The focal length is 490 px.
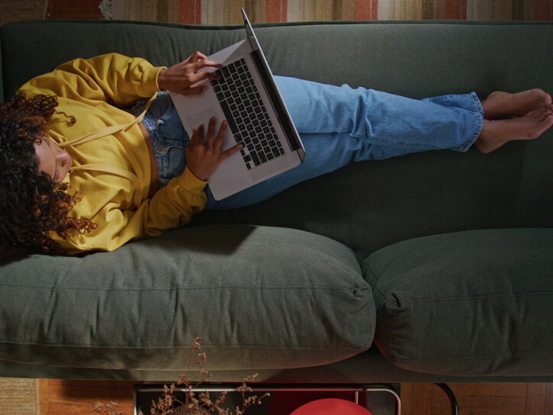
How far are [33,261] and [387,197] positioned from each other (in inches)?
37.5

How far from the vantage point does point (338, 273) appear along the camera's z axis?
3.71 ft

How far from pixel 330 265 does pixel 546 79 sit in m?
0.85

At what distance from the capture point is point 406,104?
53.1 inches

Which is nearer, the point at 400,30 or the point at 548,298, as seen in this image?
the point at 548,298

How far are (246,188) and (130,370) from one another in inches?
21.6

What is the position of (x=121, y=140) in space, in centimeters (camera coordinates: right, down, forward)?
(-40, -17, 128)

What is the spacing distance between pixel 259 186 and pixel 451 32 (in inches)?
28.1

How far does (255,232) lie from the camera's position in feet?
4.29

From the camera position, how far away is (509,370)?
1.12 meters

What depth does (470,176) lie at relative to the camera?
4.67ft

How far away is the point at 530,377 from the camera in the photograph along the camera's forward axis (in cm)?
128

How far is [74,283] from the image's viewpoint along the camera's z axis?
1119mm

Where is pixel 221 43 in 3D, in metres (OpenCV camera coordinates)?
(-0.16, -0.48, 1.45)

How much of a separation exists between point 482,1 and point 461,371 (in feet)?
4.50

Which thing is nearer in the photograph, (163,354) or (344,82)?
(163,354)

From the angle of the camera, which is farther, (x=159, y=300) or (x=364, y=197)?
(x=364, y=197)

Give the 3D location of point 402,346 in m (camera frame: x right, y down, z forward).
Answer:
(0.28, 0.31, 1.10)

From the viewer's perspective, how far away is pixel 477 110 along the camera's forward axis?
4.48 ft

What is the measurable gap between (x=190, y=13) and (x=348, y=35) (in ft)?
2.33

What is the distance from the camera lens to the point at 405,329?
110 cm
